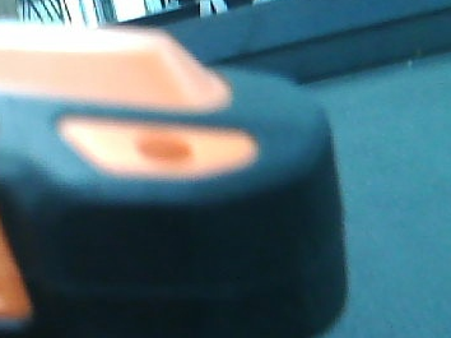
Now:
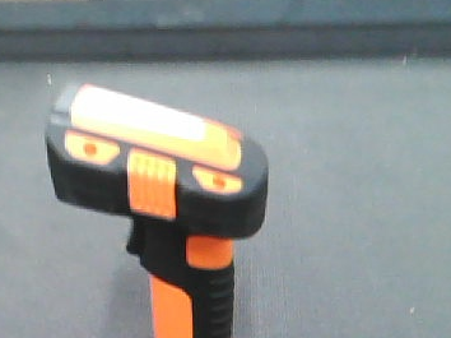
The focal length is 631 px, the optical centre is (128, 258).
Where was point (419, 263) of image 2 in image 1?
out of view
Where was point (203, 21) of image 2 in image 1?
hidden
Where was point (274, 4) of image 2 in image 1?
[229, 28]
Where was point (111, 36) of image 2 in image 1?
hidden
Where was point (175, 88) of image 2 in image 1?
hidden
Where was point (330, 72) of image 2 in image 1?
[320, 94]
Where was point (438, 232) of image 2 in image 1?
out of view
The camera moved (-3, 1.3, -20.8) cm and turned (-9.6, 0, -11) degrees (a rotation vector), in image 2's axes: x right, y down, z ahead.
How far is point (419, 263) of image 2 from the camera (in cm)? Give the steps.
Same point in image 1: out of view, so can't triangulate
Depth ~ 46.9 cm
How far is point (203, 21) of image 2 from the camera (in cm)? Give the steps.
Same point in image 1: hidden, so can't triangulate
Depth ~ 79.2 cm
